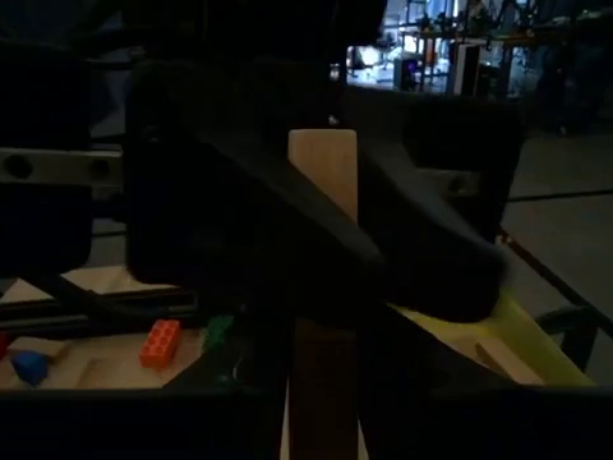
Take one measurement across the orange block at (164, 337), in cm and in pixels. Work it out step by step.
True size: about 6.7 cm
Edges: (149, 367), (174, 320)
Apparent size = sqrt((174 - 149)^2 + (367 - 320)^2) = 53 px
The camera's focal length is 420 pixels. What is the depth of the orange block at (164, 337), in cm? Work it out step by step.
Depth = focal length * true size / apparent size = 420 * 6.7 / 53 = 53.1 cm
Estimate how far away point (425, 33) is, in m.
3.667
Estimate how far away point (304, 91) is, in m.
0.131
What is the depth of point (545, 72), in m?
4.029
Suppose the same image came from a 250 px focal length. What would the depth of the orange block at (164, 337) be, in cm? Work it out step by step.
Depth = focal length * true size / apparent size = 250 * 6.7 / 53 = 31.6 cm
